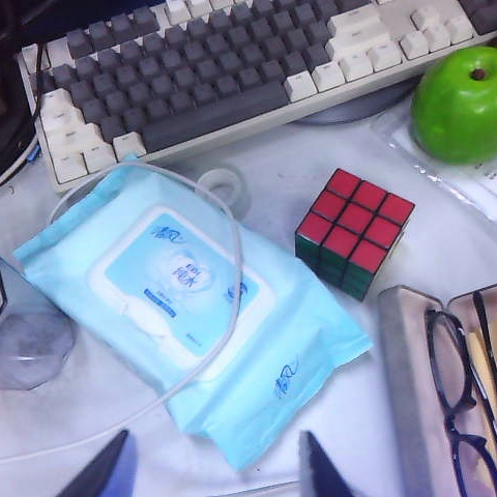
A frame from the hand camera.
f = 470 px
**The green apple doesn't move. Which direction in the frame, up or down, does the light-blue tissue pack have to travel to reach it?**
up

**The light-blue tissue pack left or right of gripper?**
left

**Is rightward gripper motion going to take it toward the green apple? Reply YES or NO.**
YES

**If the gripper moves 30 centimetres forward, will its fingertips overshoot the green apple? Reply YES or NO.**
YES

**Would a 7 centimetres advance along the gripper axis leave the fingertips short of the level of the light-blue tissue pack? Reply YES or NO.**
YES

